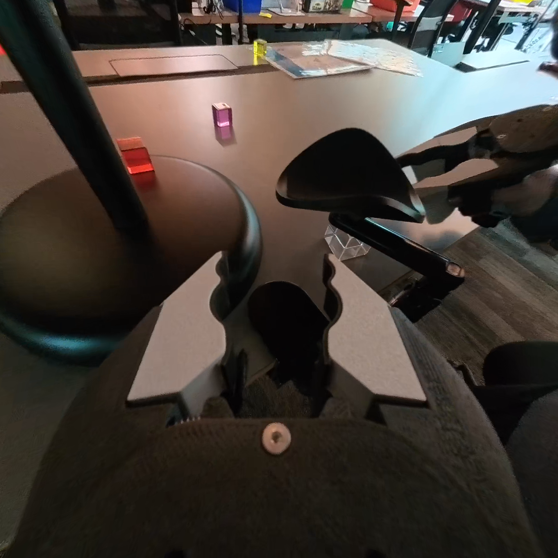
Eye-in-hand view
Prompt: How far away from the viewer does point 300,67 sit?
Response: The camera is 594 millimetres from point 300,67.

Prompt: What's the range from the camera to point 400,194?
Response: 175 millimetres, roughly.

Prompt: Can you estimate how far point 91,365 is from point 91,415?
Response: 157 millimetres

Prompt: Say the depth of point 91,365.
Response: Approximately 177 millimetres.

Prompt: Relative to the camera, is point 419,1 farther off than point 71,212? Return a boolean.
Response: true

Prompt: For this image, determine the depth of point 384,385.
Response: That's 65 millimetres.

